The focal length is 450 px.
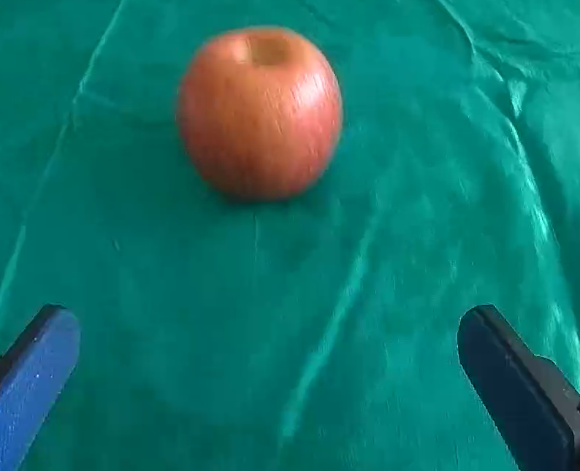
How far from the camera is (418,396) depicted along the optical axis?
0.133 m

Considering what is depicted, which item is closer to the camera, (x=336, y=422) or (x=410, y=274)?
(x=336, y=422)

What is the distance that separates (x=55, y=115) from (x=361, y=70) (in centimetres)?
17.4

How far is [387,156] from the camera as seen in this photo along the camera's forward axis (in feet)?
0.608

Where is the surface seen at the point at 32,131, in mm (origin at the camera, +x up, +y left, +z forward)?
(56, 148, 223)

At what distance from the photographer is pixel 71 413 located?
138 mm

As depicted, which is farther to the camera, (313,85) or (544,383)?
(313,85)

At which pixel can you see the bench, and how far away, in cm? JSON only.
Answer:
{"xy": [478, 188], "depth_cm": 17.2}

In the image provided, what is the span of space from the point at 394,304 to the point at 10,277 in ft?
0.524

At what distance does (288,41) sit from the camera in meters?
0.150

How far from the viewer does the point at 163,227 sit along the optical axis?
17.8 centimetres

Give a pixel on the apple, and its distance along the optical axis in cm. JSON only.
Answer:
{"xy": [259, 112], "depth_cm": 14.3}

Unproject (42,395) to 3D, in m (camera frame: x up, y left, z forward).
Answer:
(-0.038, 0.055, 0.087)

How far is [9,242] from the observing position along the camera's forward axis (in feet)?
0.596

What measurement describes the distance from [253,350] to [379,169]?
90mm

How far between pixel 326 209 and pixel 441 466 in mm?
104

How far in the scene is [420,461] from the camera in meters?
0.122

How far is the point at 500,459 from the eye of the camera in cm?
11.8

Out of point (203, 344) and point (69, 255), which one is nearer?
point (203, 344)
